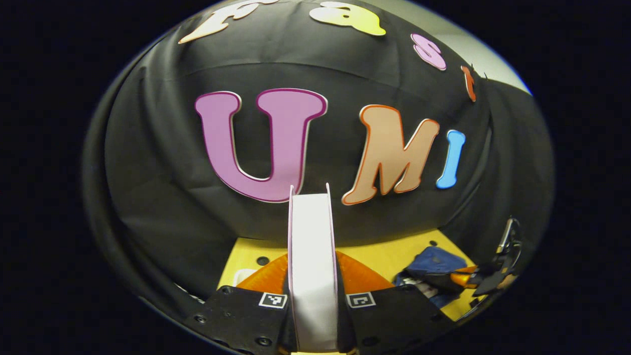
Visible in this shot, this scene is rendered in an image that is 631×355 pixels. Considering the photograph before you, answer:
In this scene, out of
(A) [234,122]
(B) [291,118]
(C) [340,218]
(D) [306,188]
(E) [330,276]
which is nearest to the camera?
(E) [330,276]

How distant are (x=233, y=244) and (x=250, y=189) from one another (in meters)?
0.381

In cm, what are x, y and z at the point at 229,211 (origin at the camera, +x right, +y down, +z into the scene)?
(-26.6, 11.9, 43.8)

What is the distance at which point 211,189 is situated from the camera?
0.385 metres

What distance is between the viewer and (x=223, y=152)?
1.105 feet

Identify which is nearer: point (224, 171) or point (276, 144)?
point (276, 144)

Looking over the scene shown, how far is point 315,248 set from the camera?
103 millimetres

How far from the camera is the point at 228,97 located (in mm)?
270

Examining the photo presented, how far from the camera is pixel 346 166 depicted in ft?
1.312

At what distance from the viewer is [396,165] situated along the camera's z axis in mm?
423

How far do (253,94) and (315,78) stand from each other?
0.142 meters

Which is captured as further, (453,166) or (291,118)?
(453,166)

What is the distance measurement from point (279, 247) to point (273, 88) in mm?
629

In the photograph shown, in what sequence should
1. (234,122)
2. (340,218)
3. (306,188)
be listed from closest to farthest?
1. (234,122)
2. (306,188)
3. (340,218)

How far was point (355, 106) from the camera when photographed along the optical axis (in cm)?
33.5

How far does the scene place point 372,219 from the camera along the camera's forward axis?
1.746ft

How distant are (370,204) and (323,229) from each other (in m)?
0.414

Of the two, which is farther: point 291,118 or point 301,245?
point 291,118

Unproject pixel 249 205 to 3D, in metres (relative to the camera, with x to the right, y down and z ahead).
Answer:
(-0.188, 0.089, 0.428)

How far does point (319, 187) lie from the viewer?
1.371 ft

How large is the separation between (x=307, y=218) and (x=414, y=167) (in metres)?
0.474

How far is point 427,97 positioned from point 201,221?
0.861 m

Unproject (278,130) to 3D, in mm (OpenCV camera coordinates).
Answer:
(-69, -99, 279)
